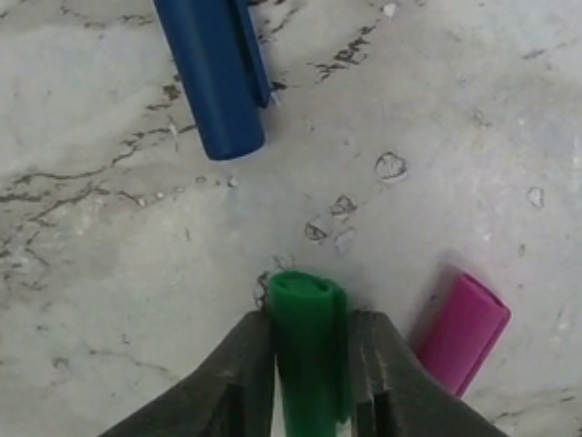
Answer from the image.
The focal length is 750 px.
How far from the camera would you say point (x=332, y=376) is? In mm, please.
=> About 146 millimetres.
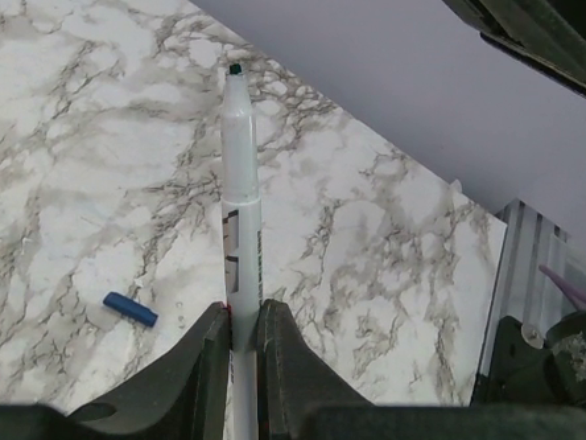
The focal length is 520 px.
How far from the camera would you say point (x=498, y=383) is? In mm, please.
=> About 503 millimetres.
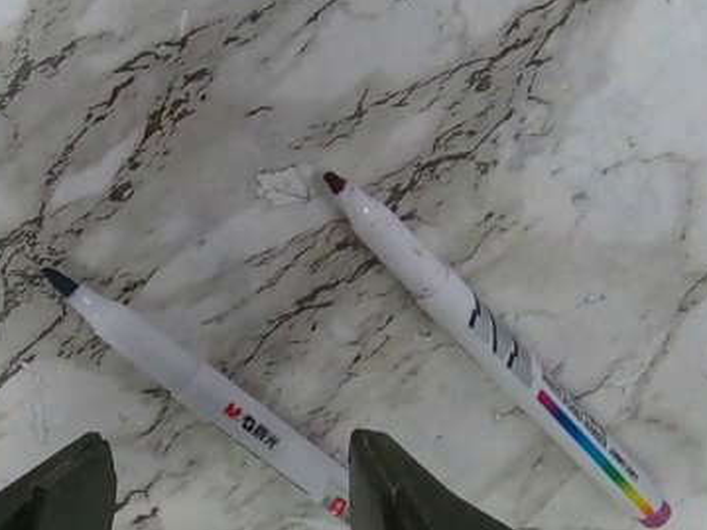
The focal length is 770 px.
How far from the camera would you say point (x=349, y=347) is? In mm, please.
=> About 170 millimetres.
